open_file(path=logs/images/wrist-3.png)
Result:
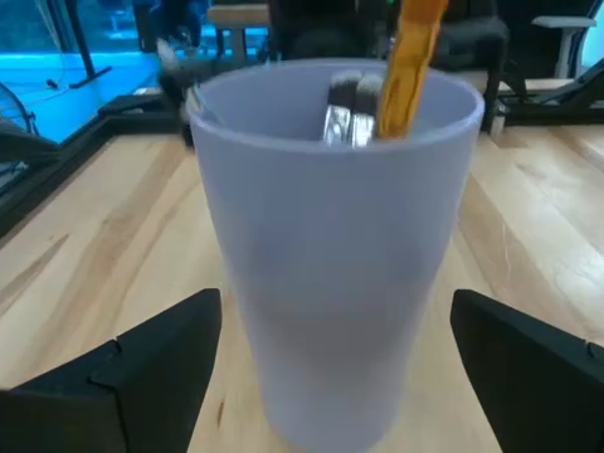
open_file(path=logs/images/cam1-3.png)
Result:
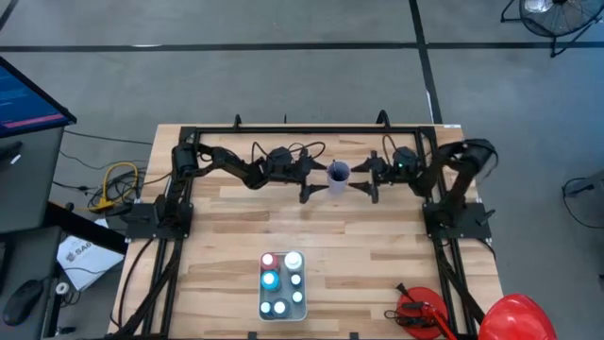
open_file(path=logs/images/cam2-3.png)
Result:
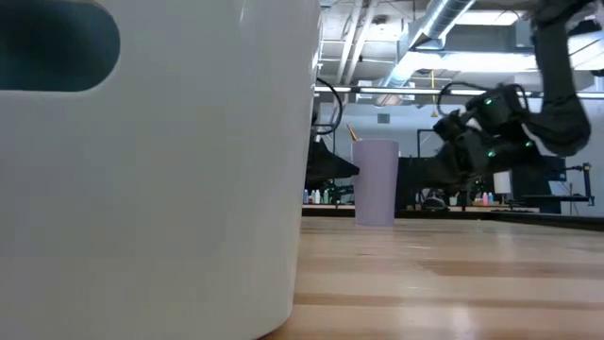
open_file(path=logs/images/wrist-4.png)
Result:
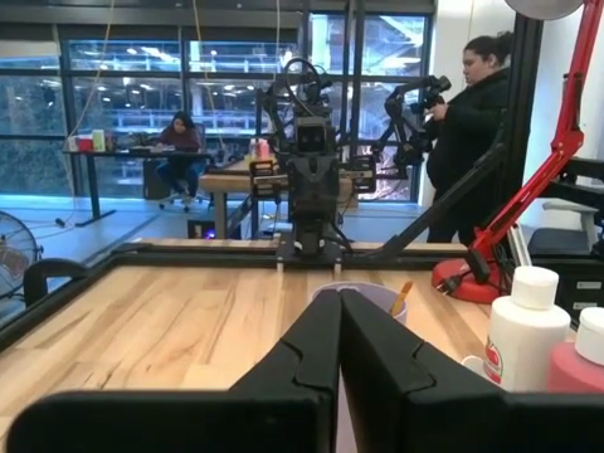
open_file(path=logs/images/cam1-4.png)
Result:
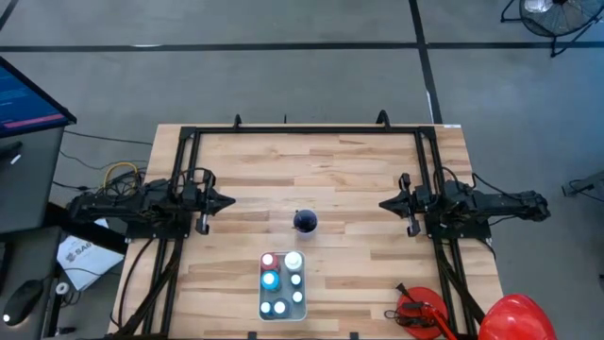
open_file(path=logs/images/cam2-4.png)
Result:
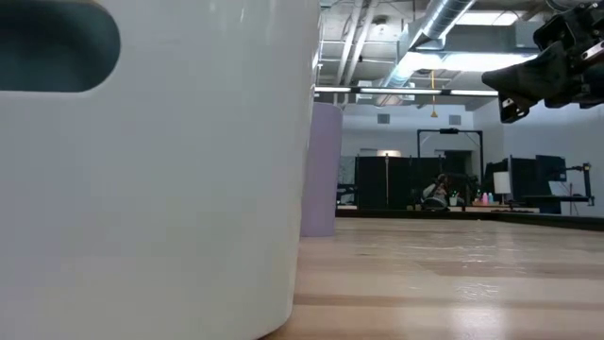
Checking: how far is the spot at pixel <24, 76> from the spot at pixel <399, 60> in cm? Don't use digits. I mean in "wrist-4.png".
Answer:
Four hundred twenty-seven centimetres
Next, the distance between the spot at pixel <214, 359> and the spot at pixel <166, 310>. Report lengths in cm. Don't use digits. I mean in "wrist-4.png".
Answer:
Sixteen centimetres
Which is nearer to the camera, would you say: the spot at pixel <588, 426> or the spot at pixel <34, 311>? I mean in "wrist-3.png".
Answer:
The spot at pixel <588, 426>
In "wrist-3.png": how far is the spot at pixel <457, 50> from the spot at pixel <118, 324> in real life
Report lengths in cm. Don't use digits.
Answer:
Twenty-three centimetres
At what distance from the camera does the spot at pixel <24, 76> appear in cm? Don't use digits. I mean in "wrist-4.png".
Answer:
Four hundred sixty-five centimetres
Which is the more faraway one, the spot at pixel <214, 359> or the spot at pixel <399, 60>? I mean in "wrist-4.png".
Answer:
The spot at pixel <399, 60>
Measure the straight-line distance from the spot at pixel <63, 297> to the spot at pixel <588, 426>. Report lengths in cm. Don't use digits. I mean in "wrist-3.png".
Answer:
Twenty-six centimetres
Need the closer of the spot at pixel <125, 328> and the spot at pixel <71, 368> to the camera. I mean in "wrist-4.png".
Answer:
The spot at pixel <71, 368>
